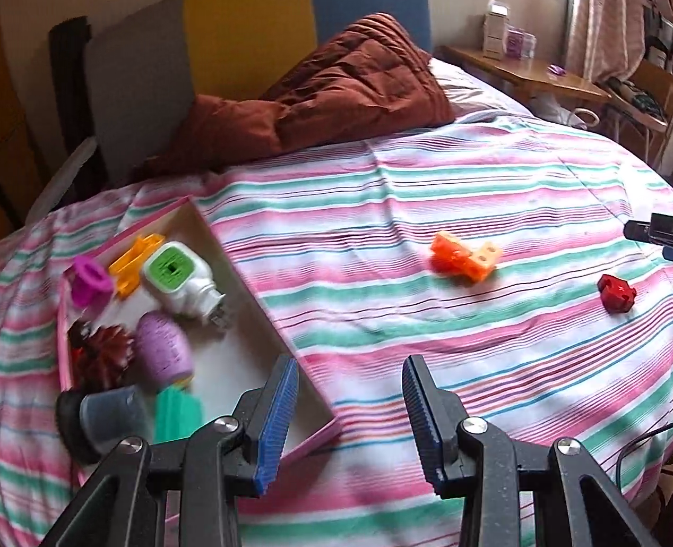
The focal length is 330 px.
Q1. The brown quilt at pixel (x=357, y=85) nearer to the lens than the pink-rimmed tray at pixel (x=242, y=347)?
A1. no

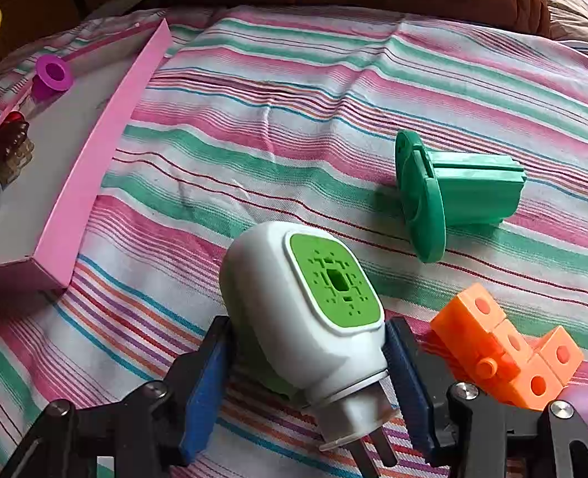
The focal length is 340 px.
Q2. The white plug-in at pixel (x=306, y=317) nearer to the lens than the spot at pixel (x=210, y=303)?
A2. yes

